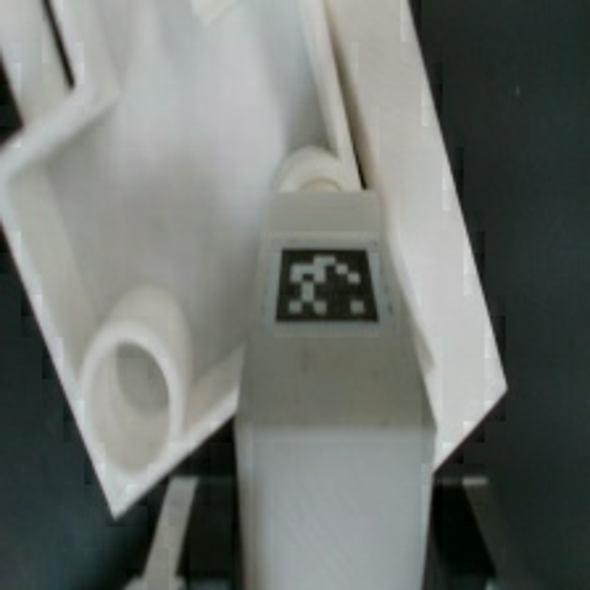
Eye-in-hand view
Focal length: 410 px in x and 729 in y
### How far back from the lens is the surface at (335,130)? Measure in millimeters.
The surface at (335,130) sits about 131 millimeters away.

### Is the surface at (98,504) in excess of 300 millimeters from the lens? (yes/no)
No.

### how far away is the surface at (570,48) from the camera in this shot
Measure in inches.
Its depth is about 6.3 inches.

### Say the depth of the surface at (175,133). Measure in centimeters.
About 14.8 centimeters.

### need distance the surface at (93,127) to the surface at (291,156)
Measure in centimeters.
Straight line: 6.9 centimeters.

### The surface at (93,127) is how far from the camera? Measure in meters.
The camera is 0.145 meters from the surface at (93,127).

